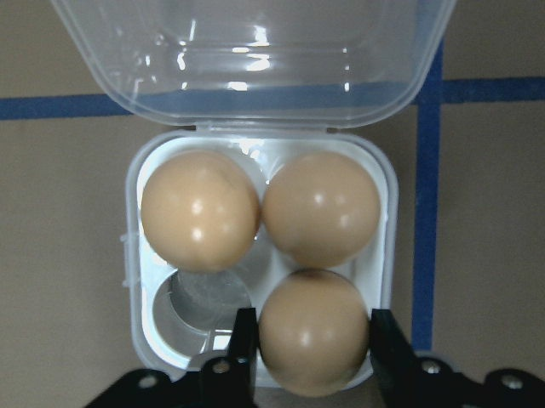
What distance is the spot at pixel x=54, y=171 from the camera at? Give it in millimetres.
185
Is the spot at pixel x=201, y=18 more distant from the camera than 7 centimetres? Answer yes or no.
Yes.
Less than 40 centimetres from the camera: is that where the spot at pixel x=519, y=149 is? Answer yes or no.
Yes.
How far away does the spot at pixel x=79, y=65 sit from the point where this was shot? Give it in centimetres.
17.6
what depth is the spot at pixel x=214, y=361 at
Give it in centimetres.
11.3
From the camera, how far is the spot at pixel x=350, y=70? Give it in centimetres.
17.0
